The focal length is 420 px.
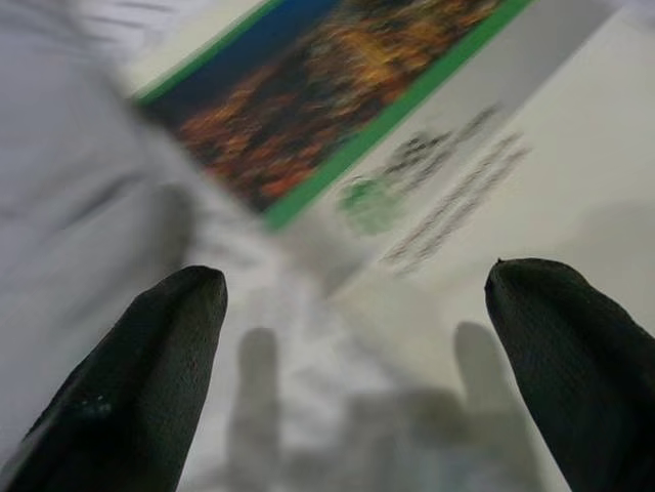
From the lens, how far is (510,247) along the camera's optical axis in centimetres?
15.6

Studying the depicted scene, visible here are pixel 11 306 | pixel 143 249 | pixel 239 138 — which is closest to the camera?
pixel 11 306

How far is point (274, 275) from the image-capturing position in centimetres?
15.0

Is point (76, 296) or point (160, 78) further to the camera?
point (160, 78)

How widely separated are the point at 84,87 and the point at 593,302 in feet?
0.558

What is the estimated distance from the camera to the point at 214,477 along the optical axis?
0.130 meters

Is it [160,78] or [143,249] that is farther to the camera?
[160,78]

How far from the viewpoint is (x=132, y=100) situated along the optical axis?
0.550ft

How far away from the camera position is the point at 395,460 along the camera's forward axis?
0.135m

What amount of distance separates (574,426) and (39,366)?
0.409 ft

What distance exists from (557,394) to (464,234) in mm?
89

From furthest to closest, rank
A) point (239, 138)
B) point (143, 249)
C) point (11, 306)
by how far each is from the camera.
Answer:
point (239, 138), point (143, 249), point (11, 306)

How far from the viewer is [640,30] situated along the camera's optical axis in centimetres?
19.1

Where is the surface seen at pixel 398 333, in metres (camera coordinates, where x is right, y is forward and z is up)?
(0.023, 0.145, -0.031)

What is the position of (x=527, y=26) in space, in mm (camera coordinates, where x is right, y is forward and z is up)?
(90, 188, 101)

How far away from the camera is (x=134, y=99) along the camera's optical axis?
16.8cm

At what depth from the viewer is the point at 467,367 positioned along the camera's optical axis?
14.3cm

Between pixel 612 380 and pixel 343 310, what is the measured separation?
9.4 cm

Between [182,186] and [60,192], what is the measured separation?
0.041 metres

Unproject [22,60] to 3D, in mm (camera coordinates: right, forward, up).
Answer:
(-111, 147, 66)

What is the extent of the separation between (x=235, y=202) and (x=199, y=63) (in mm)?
68

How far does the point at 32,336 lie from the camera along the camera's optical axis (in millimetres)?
110

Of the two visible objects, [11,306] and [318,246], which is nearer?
[11,306]
